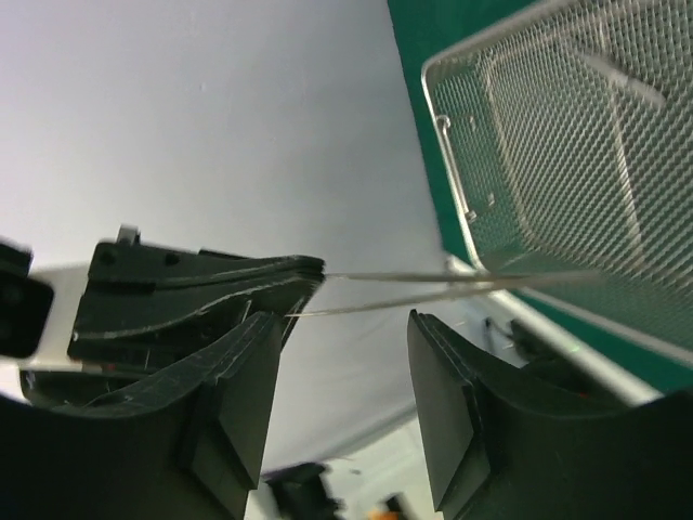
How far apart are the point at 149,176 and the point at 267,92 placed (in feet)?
0.655

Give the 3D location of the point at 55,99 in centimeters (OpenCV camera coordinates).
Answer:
(-35.2, -19.5, 51.4)

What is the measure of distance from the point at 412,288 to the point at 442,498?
698mm

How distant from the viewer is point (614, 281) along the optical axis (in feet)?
1.269

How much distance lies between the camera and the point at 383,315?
2.584ft

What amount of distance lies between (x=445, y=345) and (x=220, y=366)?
0.173ft

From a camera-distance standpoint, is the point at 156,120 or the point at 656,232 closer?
the point at 656,232

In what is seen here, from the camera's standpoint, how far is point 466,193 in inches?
19.00

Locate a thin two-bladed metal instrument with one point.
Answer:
(433,277)

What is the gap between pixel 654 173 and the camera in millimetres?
321

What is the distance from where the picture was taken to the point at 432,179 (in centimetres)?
68.2

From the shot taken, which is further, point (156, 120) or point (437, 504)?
point (156, 120)

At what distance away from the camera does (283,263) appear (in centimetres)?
18.2

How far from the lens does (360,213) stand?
710mm

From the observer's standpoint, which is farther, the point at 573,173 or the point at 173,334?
the point at 573,173

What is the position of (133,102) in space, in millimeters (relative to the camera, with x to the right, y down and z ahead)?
(-271, -201, 544)

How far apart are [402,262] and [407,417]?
0.296 m

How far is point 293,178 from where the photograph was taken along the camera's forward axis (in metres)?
0.653
